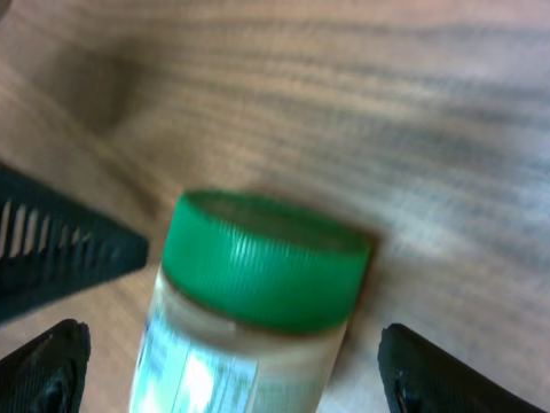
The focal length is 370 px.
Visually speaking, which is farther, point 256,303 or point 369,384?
point 369,384

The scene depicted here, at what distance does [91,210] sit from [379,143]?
0.374 feet

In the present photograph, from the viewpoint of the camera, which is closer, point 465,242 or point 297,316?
point 297,316

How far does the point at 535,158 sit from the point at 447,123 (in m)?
0.029

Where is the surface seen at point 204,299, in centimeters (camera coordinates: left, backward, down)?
(2.2, -11.2, 2.8)

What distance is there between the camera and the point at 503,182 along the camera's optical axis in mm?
130

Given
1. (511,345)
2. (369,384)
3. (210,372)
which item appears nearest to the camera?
(210,372)

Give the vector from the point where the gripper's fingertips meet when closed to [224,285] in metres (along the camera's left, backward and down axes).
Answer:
(0.007, -0.016, -0.011)

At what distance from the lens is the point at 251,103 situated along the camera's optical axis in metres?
0.170

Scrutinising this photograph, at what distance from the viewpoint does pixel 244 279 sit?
109 mm

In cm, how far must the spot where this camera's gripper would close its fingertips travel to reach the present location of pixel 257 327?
1.5

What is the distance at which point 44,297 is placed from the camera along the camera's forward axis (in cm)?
12.8

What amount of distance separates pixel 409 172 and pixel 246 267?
0.240 ft

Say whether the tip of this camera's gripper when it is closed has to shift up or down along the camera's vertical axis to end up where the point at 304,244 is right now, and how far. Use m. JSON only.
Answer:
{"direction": "up", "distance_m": 0.023}

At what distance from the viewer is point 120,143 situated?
0.682 feet

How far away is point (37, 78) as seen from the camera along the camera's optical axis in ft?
0.798

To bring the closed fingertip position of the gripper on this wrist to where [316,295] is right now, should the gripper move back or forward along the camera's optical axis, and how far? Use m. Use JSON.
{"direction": "forward", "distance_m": 0.019}

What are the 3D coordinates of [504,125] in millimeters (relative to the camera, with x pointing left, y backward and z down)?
(-76, -129, -27)

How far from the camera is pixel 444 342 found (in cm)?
13.8

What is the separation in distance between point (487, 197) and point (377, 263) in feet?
0.143

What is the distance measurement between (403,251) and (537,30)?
0.272ft

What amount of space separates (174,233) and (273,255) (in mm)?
38

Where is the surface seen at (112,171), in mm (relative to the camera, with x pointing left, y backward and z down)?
(96, -211, -21)

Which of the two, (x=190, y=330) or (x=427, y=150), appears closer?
(x=190, y=330)

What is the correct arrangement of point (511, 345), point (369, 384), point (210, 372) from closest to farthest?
point (210, 372) → point (511, 345) → point (369, 384)

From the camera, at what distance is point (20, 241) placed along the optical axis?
125 millimetres

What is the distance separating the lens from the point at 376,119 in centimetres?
14.7
